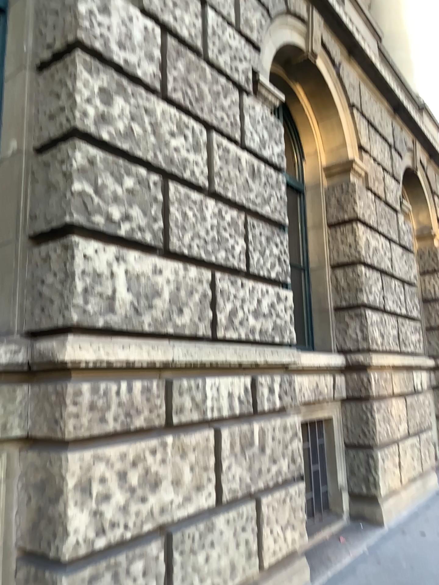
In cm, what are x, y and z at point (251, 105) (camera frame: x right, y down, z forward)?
(28, -152, 406)

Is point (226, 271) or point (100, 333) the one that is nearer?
point (100, 333)

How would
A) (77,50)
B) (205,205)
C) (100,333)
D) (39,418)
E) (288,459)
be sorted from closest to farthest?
(39,418), (100,333), (77,50), (205,205), (288,459)

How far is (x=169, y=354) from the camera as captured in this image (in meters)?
2.78

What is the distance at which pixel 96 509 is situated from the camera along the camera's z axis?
2.26 m

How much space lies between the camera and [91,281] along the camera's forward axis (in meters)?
2.43

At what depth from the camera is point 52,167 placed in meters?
2.53

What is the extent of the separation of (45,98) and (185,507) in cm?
242

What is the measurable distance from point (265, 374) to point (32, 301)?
6.26 feet

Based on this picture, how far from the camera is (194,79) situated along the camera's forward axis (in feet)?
11.2

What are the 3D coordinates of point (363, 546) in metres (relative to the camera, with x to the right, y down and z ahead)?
(1.32, 2.36, 4.41)

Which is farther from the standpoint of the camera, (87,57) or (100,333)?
(87,57)

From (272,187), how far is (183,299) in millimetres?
1646

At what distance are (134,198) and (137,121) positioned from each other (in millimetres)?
486

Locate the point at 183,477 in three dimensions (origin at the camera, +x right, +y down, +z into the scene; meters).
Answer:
(-0.20, 1.10, 2.78)

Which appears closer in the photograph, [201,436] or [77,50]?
[77,50]

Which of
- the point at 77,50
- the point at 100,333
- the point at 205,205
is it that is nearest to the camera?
the point at 100,333

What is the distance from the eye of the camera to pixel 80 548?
218 centimetres

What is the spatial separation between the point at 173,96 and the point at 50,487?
2.41 meters

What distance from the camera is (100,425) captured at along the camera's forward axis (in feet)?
7.68

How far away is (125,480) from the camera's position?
242 cm

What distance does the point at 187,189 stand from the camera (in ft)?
10.3

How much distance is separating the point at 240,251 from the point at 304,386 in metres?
1.88
